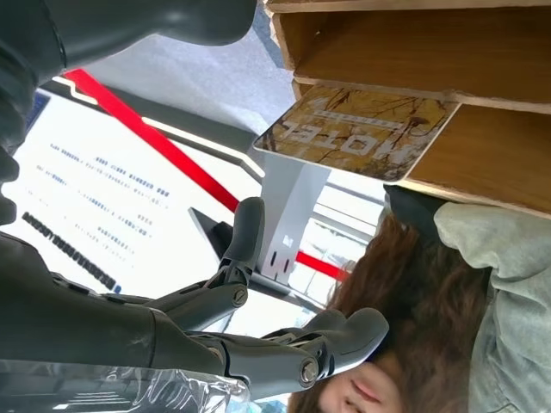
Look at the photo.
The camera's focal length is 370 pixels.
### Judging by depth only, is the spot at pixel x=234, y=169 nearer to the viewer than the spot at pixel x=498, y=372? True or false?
false

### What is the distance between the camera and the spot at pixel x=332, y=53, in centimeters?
13.6 centimetres

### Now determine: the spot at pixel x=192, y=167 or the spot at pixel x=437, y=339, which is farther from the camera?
the spot at pixel x=192, y=167

